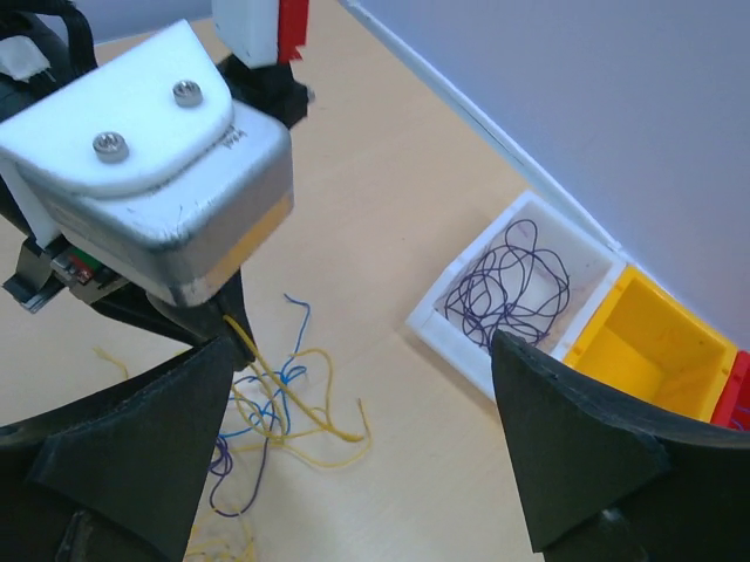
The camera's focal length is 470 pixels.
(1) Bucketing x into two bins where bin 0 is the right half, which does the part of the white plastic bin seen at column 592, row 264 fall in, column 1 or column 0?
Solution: Column 0
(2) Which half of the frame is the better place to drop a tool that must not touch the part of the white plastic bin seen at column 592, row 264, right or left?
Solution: Left
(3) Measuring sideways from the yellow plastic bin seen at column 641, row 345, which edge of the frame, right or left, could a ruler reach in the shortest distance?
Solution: Right
